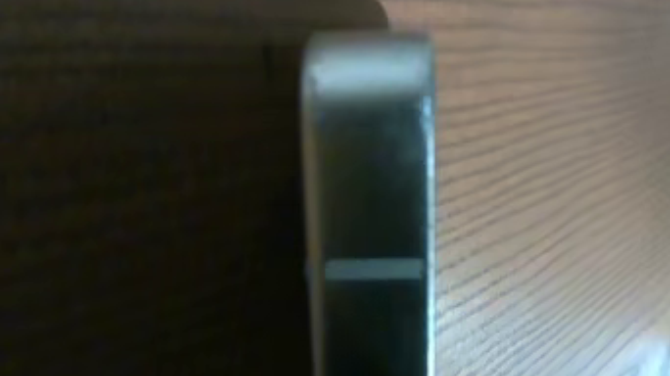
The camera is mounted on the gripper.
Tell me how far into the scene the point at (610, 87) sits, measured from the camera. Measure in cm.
Roughly 20.1 centimetres.
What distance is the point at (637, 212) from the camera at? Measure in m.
Around 0.243 metres.
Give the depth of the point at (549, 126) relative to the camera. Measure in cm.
Close to 17.0 centimetres.
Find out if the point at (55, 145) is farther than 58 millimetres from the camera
Yes
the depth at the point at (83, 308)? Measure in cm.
The camera is 7.8 centimetres from the point at (83, 308).
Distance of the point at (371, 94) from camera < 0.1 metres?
Yes
